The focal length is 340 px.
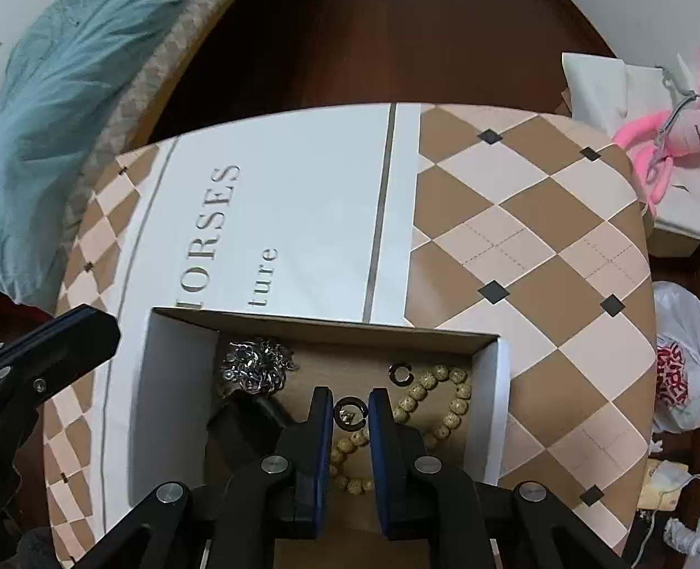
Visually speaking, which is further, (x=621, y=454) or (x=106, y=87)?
(x=106, y=87)

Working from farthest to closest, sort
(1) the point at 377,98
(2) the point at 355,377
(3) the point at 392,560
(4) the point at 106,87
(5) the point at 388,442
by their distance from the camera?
(1) the point at 377,98
(4) the point at 106,87
(2) the point at 355,377
(3) the point at 392,560
(5) the point at 388,442

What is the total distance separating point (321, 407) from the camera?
10.4cm

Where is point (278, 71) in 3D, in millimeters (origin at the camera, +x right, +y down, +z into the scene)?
(-242, -740, 997)

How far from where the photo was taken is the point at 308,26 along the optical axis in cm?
106.1

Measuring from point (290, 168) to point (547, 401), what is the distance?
0.804 feet

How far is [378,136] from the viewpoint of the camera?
0.814 feet

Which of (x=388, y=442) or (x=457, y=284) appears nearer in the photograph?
(x=388, y=442)

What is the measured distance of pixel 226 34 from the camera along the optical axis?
3.921 ft

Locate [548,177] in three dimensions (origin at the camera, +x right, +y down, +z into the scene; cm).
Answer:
(14.1, -7.9, 20.7)

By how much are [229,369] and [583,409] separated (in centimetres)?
23.0

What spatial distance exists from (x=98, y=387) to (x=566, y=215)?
1.353 feet

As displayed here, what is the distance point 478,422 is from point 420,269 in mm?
100

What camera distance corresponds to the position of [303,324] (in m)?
0.147

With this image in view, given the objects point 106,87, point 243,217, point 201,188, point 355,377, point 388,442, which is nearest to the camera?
point 388,442

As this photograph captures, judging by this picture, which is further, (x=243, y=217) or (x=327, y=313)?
(x=243, y=217)

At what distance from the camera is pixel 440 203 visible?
0.720ft

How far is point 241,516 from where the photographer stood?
5.7cm

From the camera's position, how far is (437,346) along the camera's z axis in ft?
0.537

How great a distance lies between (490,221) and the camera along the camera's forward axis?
0.208m

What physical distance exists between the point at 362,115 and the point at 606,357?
253 mm

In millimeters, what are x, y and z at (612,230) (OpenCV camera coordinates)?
(181, -41, 184)

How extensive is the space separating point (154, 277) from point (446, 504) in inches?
11.13
